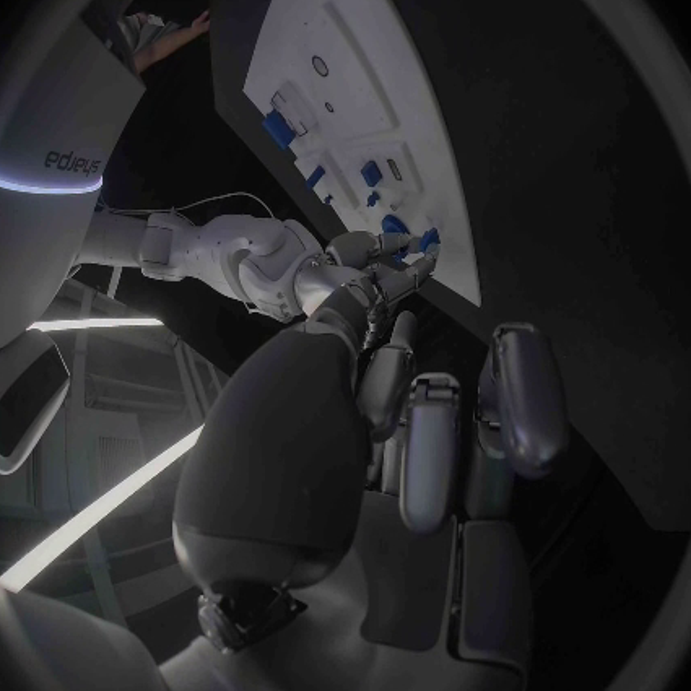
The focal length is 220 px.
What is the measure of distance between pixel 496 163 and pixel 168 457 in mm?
2081

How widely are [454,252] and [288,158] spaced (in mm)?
438

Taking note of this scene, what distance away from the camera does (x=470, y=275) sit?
0.264 meters

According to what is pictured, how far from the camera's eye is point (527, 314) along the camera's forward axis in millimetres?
215

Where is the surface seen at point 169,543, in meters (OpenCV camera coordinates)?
(-1.727, 1.543, 1.396)

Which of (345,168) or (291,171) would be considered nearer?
(345,168)

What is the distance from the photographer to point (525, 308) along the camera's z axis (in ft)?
0.691

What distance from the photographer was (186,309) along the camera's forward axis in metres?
1.300

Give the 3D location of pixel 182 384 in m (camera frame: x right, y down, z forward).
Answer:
(-2.139, 0.390, 2.418)

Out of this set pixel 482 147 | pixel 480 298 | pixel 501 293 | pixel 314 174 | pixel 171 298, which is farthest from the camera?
pixel 171 298

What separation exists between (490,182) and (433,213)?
0.094 meters

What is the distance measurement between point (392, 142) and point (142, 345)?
11.383ft

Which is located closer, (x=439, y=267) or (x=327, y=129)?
(x=327, y=129)

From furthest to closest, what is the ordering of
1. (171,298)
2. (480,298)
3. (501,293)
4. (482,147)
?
(171,298), (480,298), (501,293), (482,147)

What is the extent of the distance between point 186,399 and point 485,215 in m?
3.332

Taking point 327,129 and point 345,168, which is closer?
point 327,129

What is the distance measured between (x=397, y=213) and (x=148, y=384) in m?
3.309

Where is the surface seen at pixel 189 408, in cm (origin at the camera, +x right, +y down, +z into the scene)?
(-204.0, 64.5, 240.7)

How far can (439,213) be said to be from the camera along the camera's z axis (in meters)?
0.230

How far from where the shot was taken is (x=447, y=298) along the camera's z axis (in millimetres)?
384

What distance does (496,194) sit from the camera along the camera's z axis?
151 millimetres

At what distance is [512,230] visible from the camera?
16.1cm

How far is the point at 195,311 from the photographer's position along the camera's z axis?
1312mm
